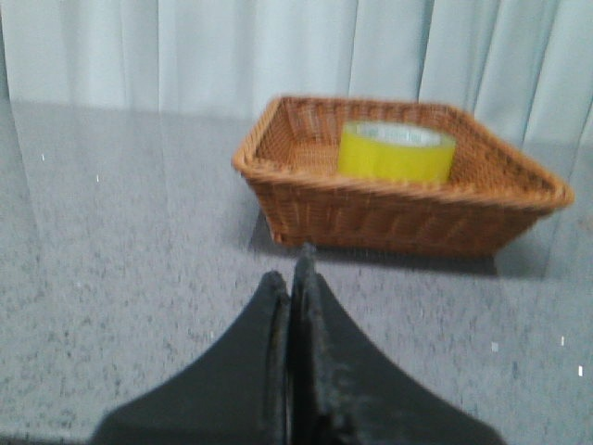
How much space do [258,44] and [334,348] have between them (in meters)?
0.713

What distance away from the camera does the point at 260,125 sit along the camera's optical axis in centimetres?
44.4

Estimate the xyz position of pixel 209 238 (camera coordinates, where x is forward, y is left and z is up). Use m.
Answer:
(0.358, 0.069, -0.029)

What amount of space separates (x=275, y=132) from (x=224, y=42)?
308 mm

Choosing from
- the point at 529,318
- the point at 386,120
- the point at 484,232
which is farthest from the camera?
the point at 386,120

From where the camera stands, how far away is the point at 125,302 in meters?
0.273

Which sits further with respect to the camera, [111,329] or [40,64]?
[40,64]

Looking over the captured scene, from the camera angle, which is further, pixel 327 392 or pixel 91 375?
pixel 91 375

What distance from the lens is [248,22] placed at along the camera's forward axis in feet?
2.359

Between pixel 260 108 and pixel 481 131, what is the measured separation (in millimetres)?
398

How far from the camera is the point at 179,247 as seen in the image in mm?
340

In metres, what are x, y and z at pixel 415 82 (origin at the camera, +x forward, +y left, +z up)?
(0.750, -0.194, 0.195)

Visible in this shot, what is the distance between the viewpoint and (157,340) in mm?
243

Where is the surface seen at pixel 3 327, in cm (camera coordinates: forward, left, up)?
(24.5, 15.8, -6.7)

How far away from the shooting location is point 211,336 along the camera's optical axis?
0.816 ft

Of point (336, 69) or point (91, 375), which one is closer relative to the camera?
point (91, 375)

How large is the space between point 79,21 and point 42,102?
0.156 meters

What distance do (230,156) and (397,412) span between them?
52.8 cm

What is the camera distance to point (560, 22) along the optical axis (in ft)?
2.336

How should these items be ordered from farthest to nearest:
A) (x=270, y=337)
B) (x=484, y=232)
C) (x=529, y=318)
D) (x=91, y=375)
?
(x=484, y=232) > (x=529, y=318) > (x=91, y=375) > (x=270, y=337)

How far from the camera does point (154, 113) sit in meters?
0.768

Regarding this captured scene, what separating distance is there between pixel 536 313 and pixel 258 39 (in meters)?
0.589

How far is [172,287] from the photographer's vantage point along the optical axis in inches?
11.44
